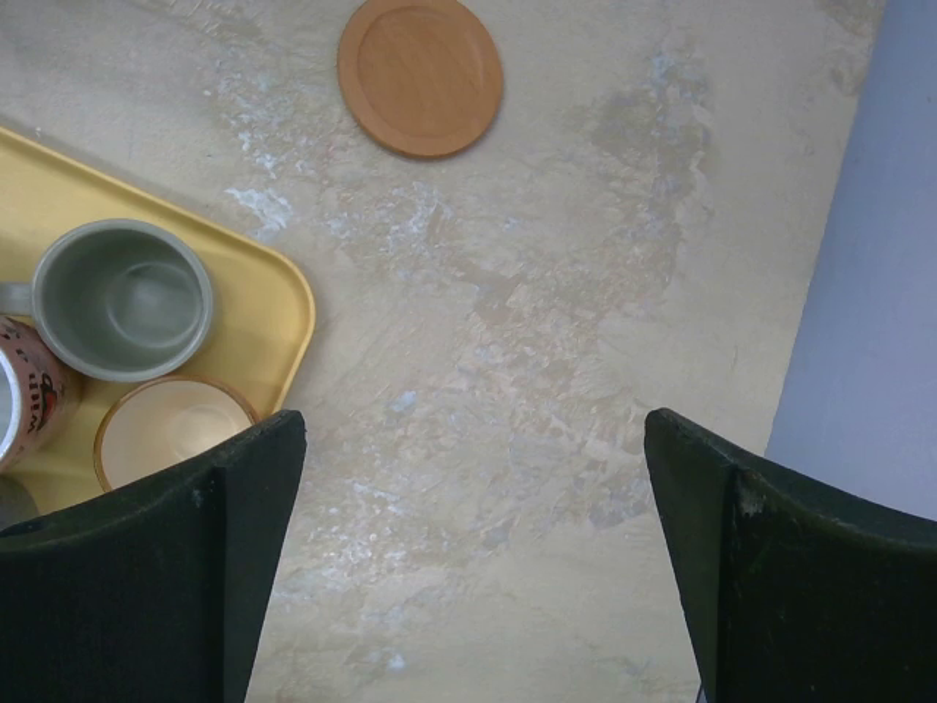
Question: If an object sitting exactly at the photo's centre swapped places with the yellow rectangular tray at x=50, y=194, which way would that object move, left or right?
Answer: Left.

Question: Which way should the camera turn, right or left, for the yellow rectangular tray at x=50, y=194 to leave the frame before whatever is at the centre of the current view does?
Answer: Right.

